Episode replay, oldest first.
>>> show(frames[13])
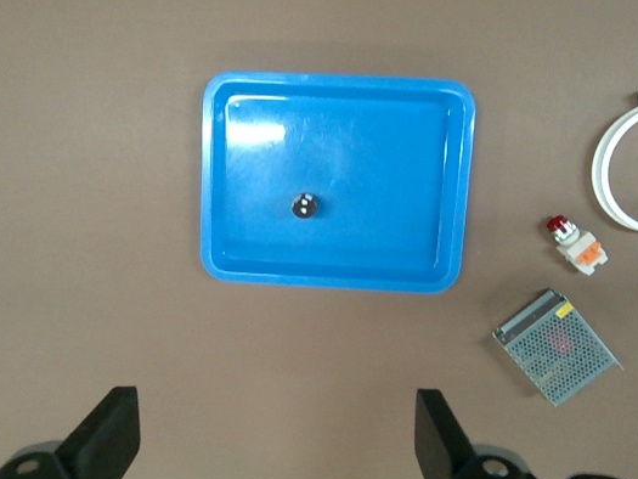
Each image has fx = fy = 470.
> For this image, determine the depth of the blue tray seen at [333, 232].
Depth: 62.6 centimetres.
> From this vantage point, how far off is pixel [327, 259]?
The depth is 63.1 centimetres.
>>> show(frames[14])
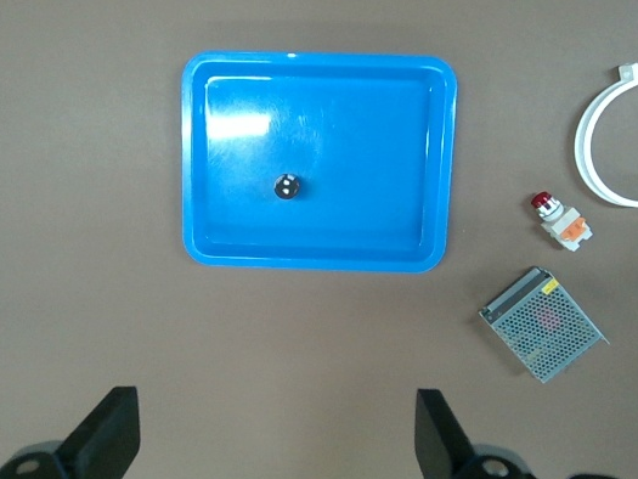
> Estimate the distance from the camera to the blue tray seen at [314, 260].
Around 60.2 centimetres.
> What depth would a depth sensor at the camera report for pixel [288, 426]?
I'd estimate 66.8 centimetres.
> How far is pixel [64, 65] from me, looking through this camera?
58.6 centimetres or so.
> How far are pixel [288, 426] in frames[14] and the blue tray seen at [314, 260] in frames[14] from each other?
Best guess: 25.0 centimetres.
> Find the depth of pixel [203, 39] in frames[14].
I'd say 58.3 centimetres.
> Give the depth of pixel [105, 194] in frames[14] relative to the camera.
About 61.3 centimetres from the camera.
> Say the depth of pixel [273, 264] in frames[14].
Looks like 60.3 centimetres.
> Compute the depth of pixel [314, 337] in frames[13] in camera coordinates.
Roughly 64.9 centimetres.
